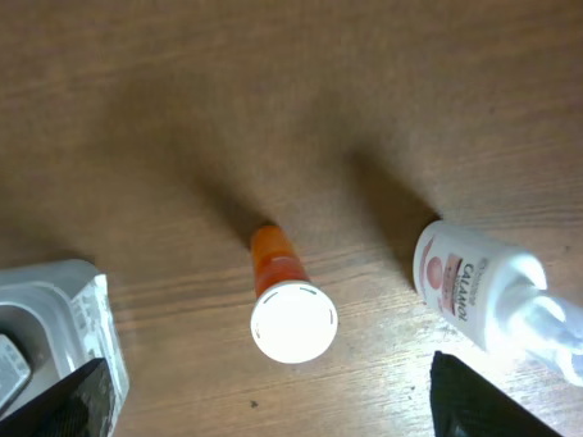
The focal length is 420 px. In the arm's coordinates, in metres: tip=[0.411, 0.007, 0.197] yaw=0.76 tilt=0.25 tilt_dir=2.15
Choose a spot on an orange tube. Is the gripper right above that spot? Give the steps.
Orange tube: at (277, 264)
Where the gripper would land: (243, 227)
Gap right in the picture ≈ 0.016 m
Gap up in the picture ≈ -0.001 m
Picture right, in the arm's axes = (cos(yaw), sin(yaw)) = (cos(0.76), sin(0.76)) = (0.725, 0.689)
Picture up, in the arm's axes = (-sin(yaw), cos(yaw)) = (-0.689, 0.725)
Move = gap right × picture right + gap up × picture up = 0.016 × (0.725, 0.689) + (-0.001) × (-0.689, 0.725) = (0.012, 0.010) m
Goal = tip + move = (0.411, 0.007) + (0.012, 0.010) = (0.423, 0.017) m
Distance to move = √(0.012² + 0.010²) = 0.016 m
Lined up (within 0.02 m)? 0.016 < 0.02, so yes
